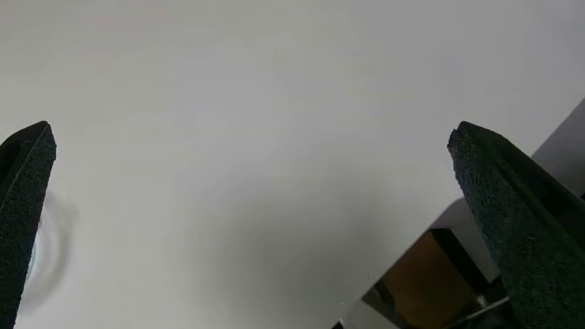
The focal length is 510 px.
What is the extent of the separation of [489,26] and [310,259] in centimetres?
30.8

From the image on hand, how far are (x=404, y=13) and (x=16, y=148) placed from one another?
44.6 cm

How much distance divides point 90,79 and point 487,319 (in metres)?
0.399

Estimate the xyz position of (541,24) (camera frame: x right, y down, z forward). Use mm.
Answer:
(254, -146, 568)

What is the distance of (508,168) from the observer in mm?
107

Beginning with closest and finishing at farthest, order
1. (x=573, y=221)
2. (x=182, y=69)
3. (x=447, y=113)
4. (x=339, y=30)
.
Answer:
(x=573, y=221) < (x=182, y=69) < (x=339, y=30) < (x=447, y=113)

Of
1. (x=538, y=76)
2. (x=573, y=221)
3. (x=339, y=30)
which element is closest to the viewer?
(x=573, y=221)

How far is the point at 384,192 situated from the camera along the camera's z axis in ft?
1.442

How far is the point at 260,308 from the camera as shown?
14.64 inches

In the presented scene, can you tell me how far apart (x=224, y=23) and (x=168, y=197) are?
15.0 cm

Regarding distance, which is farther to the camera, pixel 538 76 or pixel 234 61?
pixel 538 76

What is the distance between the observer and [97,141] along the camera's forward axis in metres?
0.343

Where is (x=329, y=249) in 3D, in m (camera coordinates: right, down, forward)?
(0.027, 0.066, 0.406)

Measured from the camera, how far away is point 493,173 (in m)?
0.110

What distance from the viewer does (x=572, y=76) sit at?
56.8 centimetres

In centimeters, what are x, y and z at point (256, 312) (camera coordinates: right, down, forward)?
(-2.7, 10.6, 37.0)

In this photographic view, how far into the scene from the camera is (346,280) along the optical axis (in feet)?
1.336

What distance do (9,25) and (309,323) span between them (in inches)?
12.03

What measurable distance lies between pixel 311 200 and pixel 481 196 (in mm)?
295

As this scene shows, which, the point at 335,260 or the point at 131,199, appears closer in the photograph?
the point at 131,199

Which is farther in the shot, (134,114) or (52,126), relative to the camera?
(134,114)

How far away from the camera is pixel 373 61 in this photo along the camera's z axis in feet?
1.518

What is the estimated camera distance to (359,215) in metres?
0.424
